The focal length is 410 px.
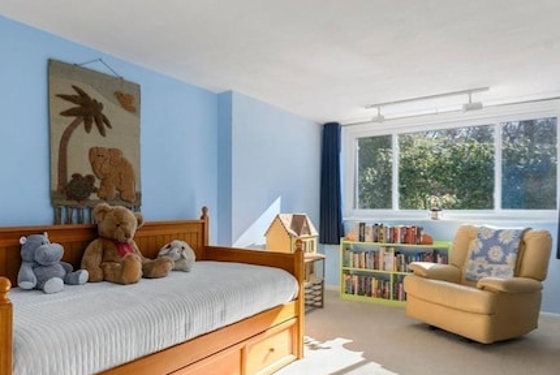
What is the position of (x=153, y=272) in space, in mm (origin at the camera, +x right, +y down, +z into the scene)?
(-794, 536, 2523)

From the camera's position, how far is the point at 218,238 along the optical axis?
3812mm

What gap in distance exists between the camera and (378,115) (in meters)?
4.69

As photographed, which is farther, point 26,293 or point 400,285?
point 400,285

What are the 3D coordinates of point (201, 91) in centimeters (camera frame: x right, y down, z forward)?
(-70, -83, 368)

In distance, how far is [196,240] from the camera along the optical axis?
343 cm

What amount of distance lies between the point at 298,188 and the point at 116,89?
8.30 ft

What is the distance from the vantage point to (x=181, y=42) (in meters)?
2.72

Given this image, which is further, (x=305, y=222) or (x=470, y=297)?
(x=305, y=222)

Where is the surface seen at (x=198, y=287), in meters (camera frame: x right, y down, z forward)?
(-0.45, 0.55, 2.24)

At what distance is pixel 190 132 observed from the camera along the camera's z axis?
3.54 metres

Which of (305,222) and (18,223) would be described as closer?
(18,223)

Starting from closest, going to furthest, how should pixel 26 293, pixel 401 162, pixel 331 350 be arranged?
1. pixel 26 293
2. pixel 331 350
3. pixel 401 162

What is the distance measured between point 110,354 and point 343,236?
12.9 ft

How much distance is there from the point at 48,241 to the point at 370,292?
3.46 m

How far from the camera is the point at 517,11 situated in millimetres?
2394

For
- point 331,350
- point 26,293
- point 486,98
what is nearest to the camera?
point 26,293

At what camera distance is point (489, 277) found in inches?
133

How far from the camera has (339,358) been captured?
9.48ft

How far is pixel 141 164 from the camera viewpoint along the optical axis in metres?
3.07

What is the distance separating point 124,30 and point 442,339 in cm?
326

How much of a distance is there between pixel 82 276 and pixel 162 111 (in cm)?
152

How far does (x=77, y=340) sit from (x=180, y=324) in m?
0.54
